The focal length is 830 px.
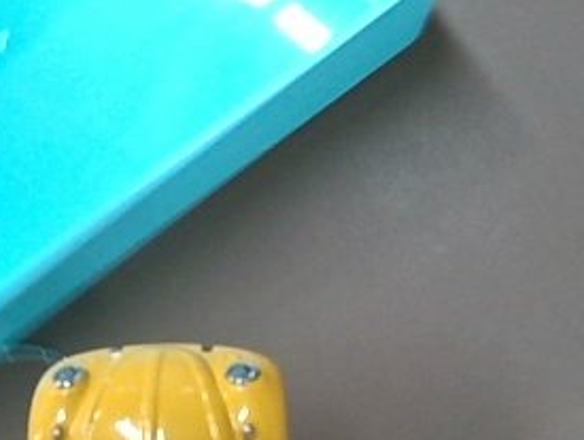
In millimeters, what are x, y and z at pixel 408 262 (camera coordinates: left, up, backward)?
(-48, -18, -347)

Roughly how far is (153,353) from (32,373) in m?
0.233

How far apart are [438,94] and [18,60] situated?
186 mm

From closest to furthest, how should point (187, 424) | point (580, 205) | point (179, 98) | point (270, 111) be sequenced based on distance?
point (187, 424), point (270, 111), point (580, 205), point (179, 98)

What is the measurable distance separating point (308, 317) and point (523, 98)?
123 mm

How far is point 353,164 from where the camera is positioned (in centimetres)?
35.3

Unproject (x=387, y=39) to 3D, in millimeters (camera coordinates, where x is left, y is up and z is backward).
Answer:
(-33, 63, -309)

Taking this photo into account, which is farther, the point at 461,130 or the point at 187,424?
the point at 461,130

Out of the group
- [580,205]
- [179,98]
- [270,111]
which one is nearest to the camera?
[270,111]

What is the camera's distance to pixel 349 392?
34.6cm

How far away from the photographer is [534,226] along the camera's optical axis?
343mm

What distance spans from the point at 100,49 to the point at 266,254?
0.117m

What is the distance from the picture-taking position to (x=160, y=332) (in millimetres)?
357

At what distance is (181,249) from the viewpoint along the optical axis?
35.9cm

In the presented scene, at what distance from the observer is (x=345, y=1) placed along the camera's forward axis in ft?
1.171

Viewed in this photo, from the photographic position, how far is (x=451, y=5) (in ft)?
1.157

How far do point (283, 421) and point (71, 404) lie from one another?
0.039 metres

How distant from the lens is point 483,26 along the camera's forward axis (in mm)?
351

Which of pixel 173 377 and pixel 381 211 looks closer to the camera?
pixel 173 377

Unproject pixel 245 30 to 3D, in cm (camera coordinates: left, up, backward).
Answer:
(2.1, 7.9, -36.2)

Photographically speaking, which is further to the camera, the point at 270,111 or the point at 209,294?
the point at 209,294

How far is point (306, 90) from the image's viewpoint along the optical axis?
0.969 ft

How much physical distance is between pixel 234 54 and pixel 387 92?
0.067 metres
